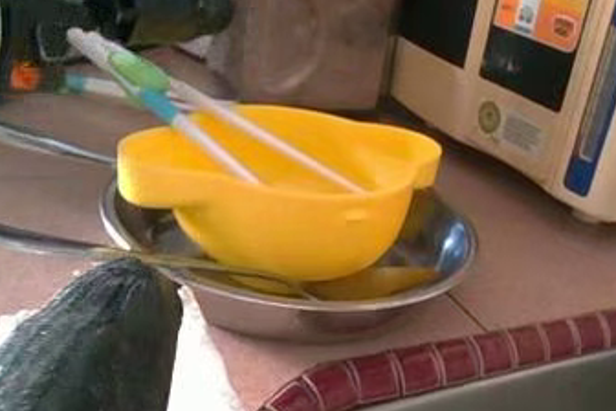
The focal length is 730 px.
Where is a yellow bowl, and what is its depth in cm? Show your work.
Position in the image: (296, 226)
Edges: (118, 159), (404, 214)
Apparent size = √((404 − 118)² + (214 − 159)²) = 291 px
True size ≈ 11.4 cm
Distance = focal length × true size ÷ apparent size = 730 × 11.4 ÷ 291 = 28.6 cm
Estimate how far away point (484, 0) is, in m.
0.446
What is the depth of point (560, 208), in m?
0.460
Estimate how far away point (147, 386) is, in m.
0.084
